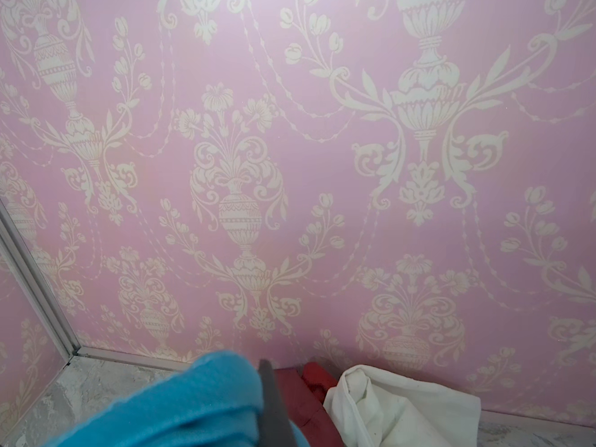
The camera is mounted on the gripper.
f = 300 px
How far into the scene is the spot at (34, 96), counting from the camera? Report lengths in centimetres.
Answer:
46.2 centimetres
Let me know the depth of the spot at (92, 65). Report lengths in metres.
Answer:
0.425 metres
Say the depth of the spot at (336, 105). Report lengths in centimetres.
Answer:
41.8 centimetres
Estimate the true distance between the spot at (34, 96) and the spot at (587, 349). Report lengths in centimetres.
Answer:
99.7 centimetres
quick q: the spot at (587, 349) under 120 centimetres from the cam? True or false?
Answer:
true
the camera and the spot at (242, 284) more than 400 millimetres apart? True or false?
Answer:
true
